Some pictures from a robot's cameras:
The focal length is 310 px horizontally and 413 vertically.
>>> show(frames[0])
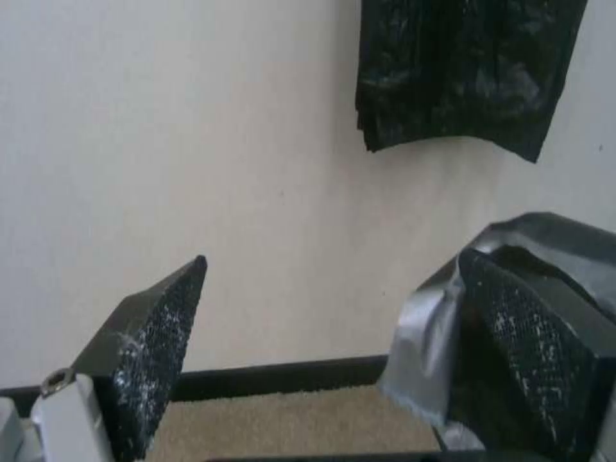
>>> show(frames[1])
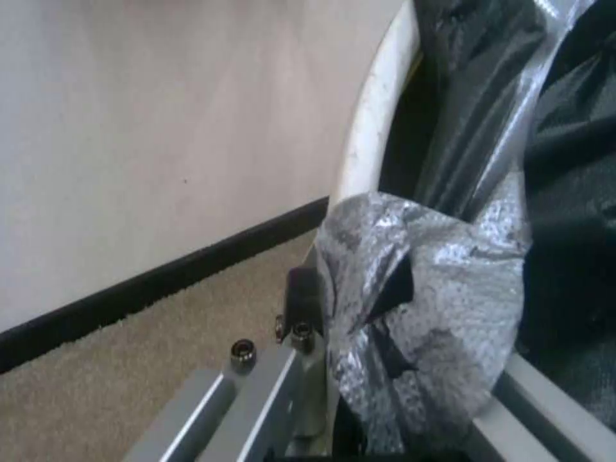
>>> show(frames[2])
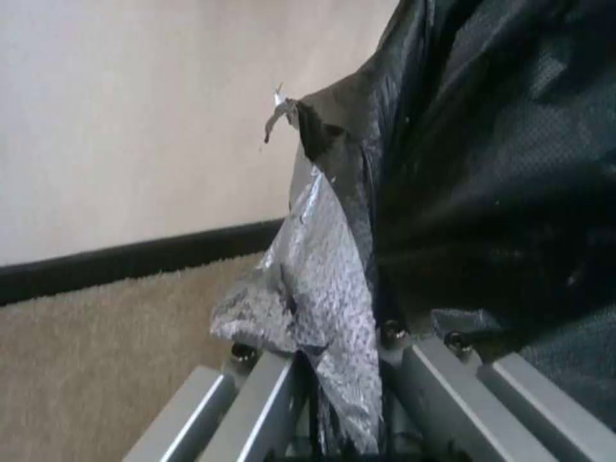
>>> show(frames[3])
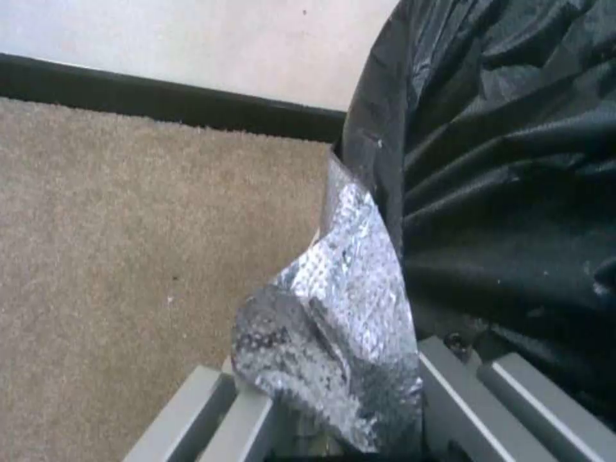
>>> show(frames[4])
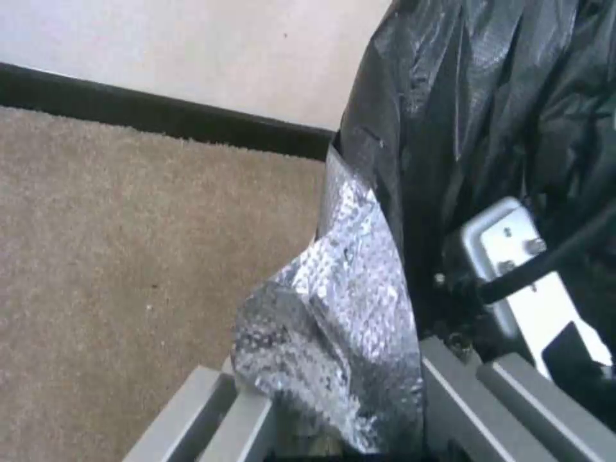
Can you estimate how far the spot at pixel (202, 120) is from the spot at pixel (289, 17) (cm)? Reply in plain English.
That's roughly 18.5 centimeters.

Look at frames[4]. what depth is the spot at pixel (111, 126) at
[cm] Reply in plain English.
Roughly 47.9 centimeters from the viewpoint.

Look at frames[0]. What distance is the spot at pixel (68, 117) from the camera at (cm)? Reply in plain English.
44.2 centimeters, roughly.

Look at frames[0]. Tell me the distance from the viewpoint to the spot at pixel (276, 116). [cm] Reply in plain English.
Close to 47.5 centimeters.

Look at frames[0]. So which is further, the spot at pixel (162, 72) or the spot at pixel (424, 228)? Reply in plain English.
The spot at pixel (424, 228) is more distant.

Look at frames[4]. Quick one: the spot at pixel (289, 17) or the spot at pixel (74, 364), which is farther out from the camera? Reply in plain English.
The spot at pixel (289, 17) is more distant.

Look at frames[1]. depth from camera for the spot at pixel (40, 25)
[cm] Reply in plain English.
Depth: 30.1 centimeters.

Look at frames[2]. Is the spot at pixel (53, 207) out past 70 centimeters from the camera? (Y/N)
N

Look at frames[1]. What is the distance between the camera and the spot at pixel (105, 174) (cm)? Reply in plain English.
The spot at pixel (105, 174) sits about 40.5 centimeters away.

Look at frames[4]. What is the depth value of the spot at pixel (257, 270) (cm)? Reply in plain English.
The spot at pixel (257, 270) sits about 46.9 centimeters away.

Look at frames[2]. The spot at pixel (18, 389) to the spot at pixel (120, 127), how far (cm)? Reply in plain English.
Around 28.4 centimeters.

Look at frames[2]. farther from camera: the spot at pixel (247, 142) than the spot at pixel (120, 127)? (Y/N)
Y

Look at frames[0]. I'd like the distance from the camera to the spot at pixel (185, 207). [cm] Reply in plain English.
Roughly 50.8 centimeters.

